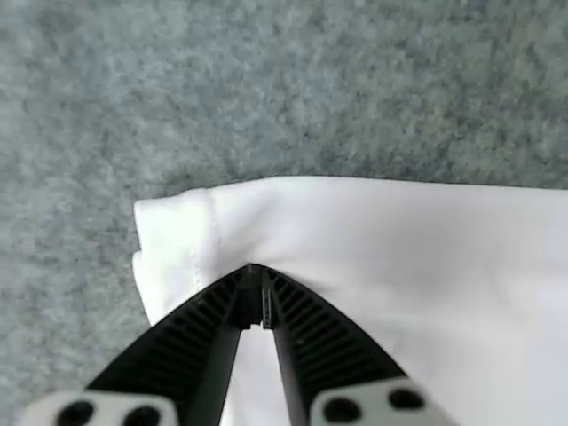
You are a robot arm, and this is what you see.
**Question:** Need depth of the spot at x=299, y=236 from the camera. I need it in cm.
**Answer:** roughly 11 cm

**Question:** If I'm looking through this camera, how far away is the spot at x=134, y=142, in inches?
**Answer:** roughly 4 in

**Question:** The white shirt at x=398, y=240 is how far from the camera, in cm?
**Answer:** roughly 11 cm

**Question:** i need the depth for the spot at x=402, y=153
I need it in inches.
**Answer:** roughly 4 in

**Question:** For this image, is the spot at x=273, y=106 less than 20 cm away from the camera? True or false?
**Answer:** true

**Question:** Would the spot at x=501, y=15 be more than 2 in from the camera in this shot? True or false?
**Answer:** true

